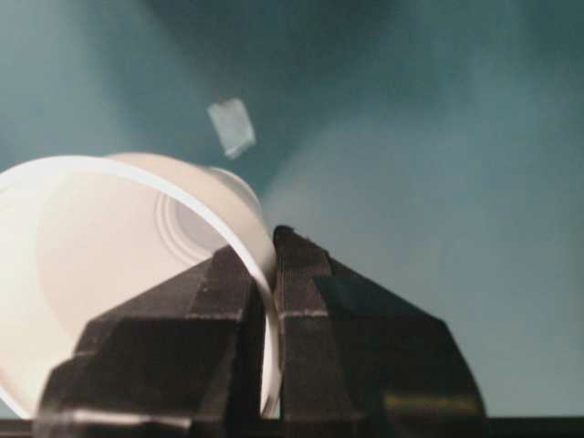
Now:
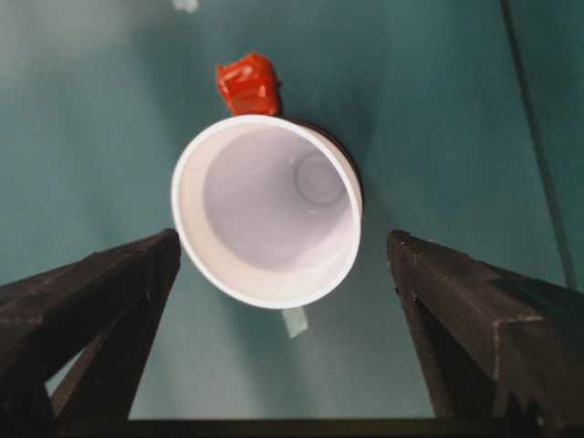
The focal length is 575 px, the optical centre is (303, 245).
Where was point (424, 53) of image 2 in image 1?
out of view
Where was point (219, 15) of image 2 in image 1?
out of view
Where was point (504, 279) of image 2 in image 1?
on the gripper
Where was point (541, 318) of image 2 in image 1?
on the gripper
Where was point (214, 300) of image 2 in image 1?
[111, 105]
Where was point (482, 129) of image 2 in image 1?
out of view
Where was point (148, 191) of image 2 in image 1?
out of view
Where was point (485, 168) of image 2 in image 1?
out of view
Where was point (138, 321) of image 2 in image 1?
on the gripper
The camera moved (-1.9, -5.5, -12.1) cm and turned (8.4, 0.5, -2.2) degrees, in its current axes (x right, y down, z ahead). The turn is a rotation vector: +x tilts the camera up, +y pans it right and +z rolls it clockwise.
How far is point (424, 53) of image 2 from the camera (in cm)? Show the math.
In image 1: out of view, so can't triangulate
Depth ≈ 29.6 cm
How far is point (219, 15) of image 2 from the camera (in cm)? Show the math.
In image 1: out of view, so can't triangulate
Depth ≈ 29.5 cm
